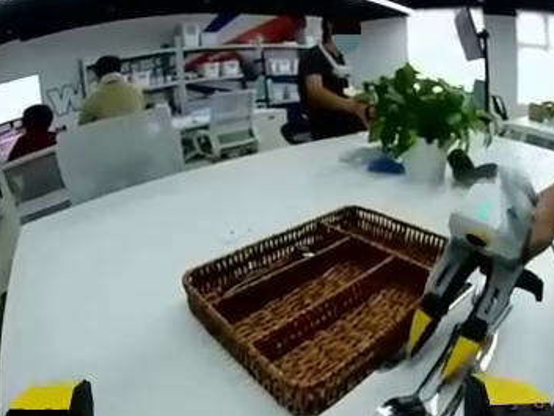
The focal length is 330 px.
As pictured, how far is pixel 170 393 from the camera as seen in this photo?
293 mm

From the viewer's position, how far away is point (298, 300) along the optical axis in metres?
0.43

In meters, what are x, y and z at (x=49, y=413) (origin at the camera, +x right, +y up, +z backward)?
(-0.066, -0.057, -0.065)

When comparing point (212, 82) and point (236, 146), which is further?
point (212, 82)

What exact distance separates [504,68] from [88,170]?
5.66m

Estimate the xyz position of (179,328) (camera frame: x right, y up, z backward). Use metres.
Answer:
(-0.126, -0.155, -0.395)

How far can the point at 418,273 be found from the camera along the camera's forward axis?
0.42m

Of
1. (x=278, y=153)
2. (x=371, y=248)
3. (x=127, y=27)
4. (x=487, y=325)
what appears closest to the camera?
(x=487, y=325)

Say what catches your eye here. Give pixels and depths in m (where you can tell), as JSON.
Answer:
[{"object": "brown wicker basket", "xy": [203, 284]}, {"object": "white table", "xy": [124, 266], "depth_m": 0.555}, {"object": "potted plant", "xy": [416, 110], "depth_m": 0.796}]

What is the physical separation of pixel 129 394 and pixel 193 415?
3.08 inches

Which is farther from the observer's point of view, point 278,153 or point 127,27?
point 127,27

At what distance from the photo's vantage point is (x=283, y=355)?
13.29 inches

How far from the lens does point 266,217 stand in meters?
0.72

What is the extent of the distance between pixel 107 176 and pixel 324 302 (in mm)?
984

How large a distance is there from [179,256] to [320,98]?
131.1 cm

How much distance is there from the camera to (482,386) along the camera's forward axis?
80mm

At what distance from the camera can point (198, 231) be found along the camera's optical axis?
673 millimetres

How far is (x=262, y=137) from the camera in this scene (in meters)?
3.22
